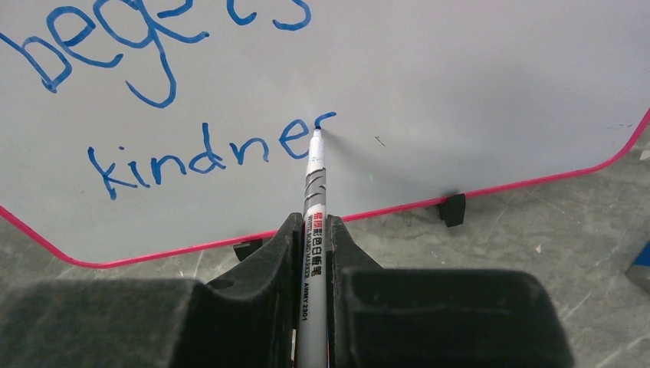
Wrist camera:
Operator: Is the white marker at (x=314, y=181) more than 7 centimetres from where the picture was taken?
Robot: yes
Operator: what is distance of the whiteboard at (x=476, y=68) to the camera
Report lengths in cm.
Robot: 17.6 centimetres
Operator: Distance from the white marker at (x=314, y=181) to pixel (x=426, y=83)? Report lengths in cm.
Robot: 8.2 centimetres
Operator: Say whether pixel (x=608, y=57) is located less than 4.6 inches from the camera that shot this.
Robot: no
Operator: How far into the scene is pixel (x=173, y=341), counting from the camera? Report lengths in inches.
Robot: 1.3 inches
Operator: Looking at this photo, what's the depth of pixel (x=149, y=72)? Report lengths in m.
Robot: 0.156 metres
